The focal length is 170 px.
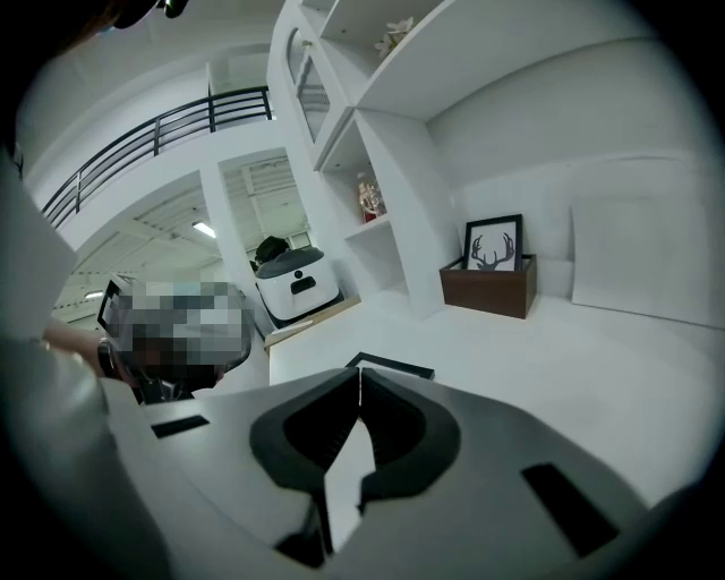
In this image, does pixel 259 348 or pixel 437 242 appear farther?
pixel 259 348

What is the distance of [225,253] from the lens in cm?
143.7

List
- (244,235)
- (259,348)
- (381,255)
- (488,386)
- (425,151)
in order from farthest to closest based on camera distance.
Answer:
(244,235), (259,348), (381,255), (425,151), (488,386)

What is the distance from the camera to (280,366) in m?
0.378

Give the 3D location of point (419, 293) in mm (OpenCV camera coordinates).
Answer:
(130, 21, 383)

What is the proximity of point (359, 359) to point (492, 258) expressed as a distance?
0.387 metres

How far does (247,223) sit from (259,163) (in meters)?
1.686

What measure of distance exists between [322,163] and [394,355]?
1.921ft

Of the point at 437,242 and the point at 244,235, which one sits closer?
the point at 437,242

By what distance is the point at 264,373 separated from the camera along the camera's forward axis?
3.104ft

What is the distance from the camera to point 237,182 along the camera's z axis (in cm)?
208.7

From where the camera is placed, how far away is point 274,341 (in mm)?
752

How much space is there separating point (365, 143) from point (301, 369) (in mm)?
505

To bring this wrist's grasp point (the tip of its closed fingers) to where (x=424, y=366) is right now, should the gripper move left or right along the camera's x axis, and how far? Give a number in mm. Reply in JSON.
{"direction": "right", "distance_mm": 108}

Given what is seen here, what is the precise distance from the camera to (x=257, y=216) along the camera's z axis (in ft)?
10.413

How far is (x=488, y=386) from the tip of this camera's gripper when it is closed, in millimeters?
208

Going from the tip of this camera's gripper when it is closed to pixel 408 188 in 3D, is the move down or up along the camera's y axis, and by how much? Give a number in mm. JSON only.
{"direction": "up", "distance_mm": 266}

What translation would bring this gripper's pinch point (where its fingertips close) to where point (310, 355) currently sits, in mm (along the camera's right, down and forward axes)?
(-122, 121, 290)

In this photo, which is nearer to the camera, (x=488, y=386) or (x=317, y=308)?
(x=488, y=386)

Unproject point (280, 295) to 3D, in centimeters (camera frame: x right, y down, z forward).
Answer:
(-52.7, 6.4, 102.5)

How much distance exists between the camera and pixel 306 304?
3.542ft

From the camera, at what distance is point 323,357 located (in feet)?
1.221

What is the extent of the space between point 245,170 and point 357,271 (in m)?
2.656

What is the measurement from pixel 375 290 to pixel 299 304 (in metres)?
0.627

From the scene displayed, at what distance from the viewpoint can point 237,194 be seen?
233.8cm

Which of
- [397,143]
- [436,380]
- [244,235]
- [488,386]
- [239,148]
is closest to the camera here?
[488,386]

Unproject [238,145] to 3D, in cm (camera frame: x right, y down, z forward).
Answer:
(-138.7, -155.3, 132.4)
